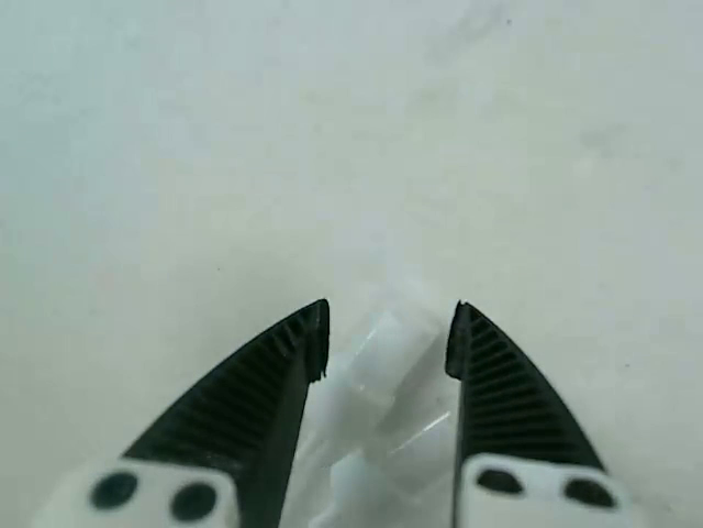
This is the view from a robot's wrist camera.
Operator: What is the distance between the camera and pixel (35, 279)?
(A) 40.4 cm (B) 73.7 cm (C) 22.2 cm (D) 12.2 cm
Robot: (C)
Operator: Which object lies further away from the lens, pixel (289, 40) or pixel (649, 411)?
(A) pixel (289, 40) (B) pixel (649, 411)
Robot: (A)
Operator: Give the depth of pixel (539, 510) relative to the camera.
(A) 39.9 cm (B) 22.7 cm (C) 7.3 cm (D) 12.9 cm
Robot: (C)
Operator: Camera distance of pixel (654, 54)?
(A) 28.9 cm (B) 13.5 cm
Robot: (B)
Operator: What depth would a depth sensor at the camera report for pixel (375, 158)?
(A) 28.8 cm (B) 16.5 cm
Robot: (B)
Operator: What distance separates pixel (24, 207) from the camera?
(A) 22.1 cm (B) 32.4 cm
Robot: (A)
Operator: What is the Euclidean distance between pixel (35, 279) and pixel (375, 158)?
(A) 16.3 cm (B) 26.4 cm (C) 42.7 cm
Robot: (A)
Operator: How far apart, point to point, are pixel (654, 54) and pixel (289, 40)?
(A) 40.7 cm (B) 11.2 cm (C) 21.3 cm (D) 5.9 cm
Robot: (B)
